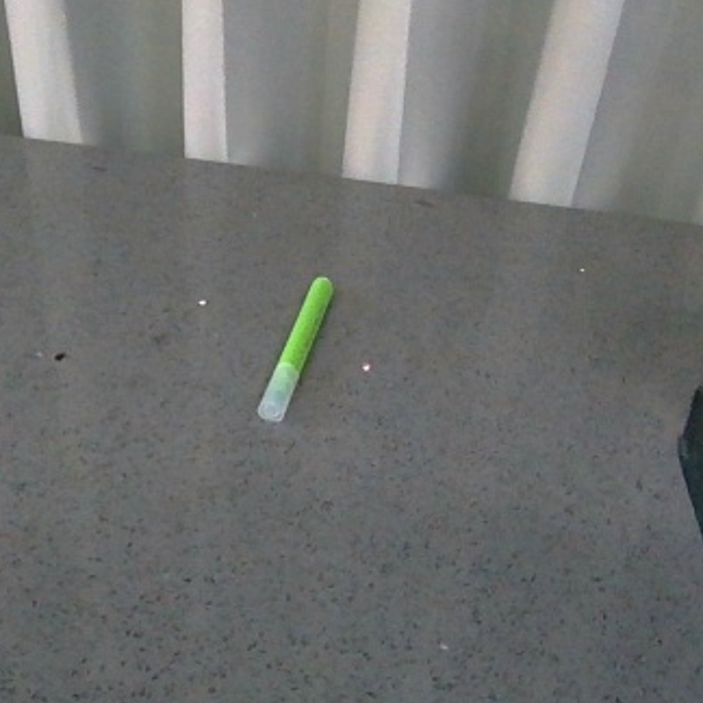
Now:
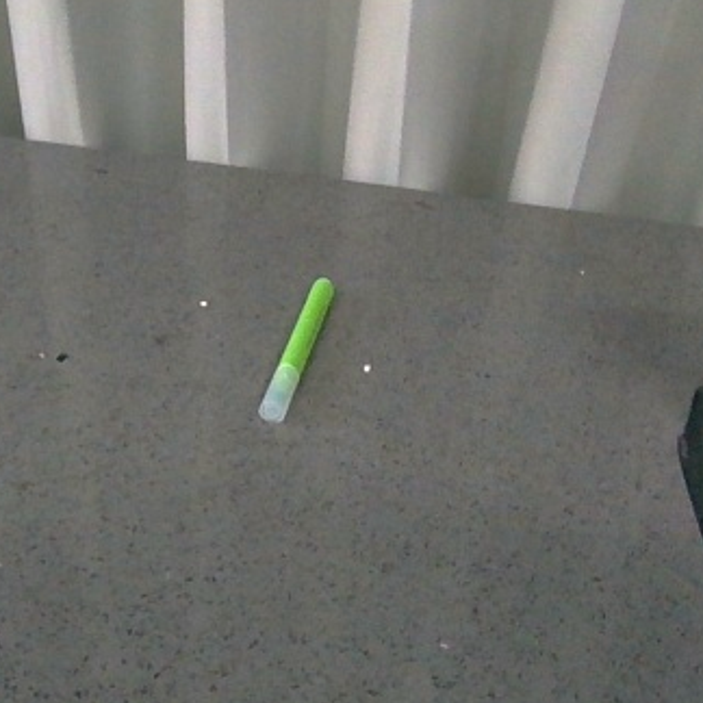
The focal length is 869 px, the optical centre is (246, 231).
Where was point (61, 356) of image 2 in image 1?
[59, 356]
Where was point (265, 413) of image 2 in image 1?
[264, 412]
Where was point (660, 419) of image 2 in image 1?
[661, 418]
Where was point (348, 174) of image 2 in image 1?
[347, 172]
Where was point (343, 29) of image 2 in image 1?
[343, 26]
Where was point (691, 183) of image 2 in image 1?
[691, 181]
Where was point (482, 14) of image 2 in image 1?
[482, 11]
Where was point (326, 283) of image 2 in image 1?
[325, 281]
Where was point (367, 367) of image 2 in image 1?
[367, 366]
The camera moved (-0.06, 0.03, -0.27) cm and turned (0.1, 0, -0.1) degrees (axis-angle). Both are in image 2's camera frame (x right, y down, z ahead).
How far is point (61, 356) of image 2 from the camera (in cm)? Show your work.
In image 1: (59, 356)
Lens distortion: small
Corrected for the turn = (59, 356) rotated by (-0.1, 0, 0.1) degrees = (59, 357)
Shift in x = 59 - 61 = -2 px, too small to triangulate
Depth ~ 53.8 cm
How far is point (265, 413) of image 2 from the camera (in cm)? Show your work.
In image 1: (264, 412)
Lens distortion: small
Corrected for the turn = (264, 412) rotated by (-0.1, 0, 0.1) degrees = (264, 414)
Shift in x = 264 - 265 = -1 px, too small to triangulate
Depth ~ 49.8 cm
